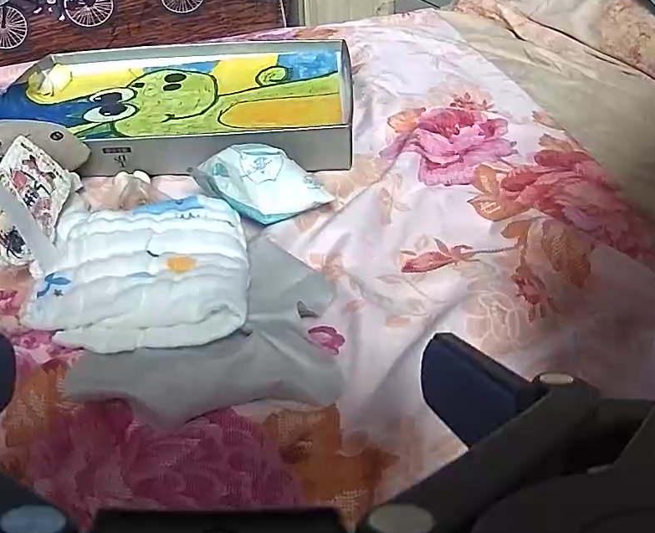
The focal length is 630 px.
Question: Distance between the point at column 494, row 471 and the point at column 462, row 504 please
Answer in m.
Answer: 0.010 meters

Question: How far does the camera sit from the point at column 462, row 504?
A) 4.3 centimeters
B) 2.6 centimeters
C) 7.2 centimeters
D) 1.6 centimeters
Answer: C

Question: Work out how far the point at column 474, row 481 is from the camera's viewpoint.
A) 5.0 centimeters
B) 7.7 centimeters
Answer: B

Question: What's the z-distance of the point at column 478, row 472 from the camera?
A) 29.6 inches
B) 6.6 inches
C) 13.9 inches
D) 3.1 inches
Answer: D

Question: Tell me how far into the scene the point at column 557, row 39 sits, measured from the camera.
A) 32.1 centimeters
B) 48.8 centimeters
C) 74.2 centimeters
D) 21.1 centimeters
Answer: C

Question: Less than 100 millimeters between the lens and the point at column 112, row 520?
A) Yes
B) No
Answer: A

